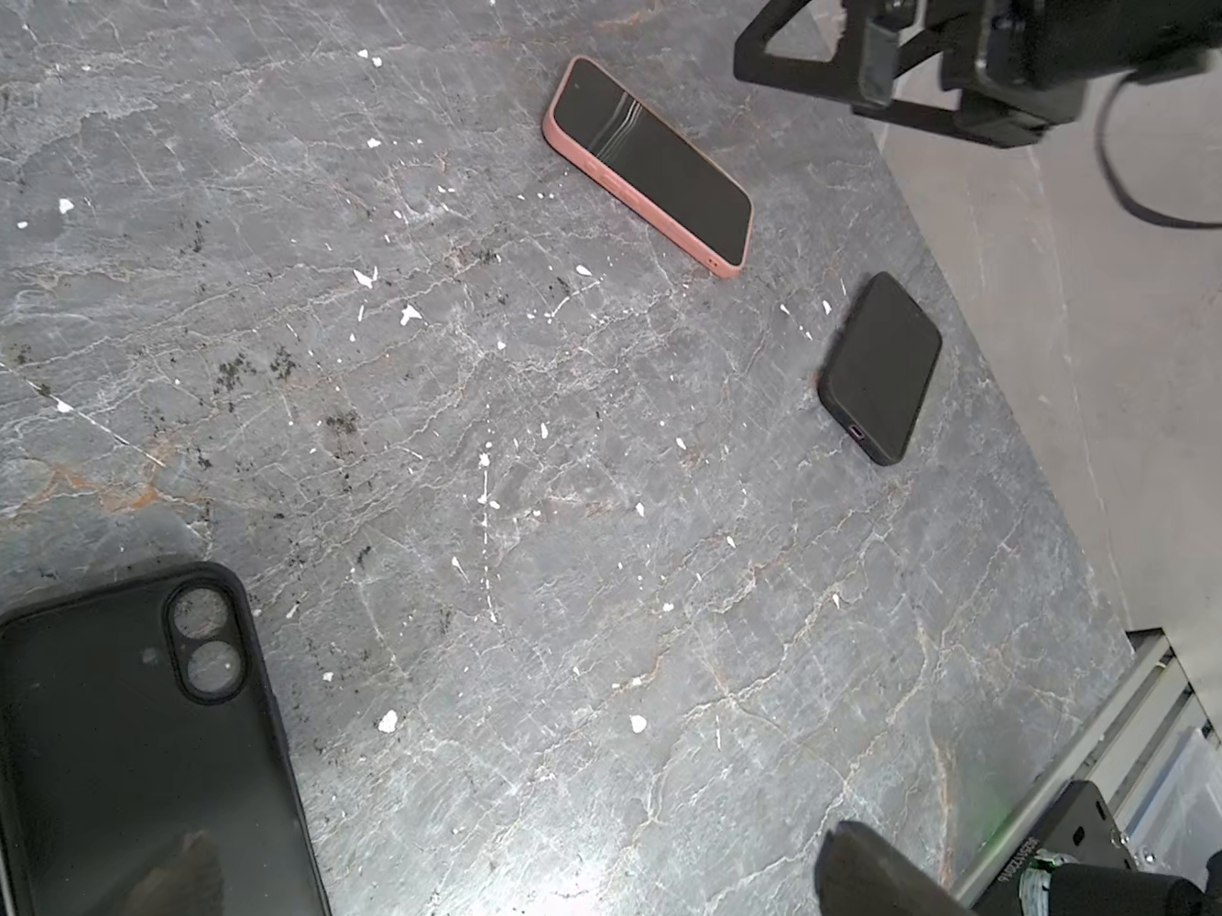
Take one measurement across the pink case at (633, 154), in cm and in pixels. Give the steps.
Physical size ≈ 15.1 cm
Edges: (556, 90), (747, 249)
Size in pixels = √((747 − 556)² + (249 − 90)²) = 249 px
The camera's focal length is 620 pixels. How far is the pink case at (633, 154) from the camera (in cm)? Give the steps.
Depth = focal length × physical size / size in pixels = 620 × 15.1 / 249 = 37.6 cm
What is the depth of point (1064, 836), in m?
0.36
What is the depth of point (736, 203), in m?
0.41
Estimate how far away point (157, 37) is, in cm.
27.1
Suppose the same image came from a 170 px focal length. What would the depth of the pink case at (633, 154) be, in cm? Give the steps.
Depth = focal length × physical size / size in pixels = 170 × 15.1 / 249 = 10.3 cm
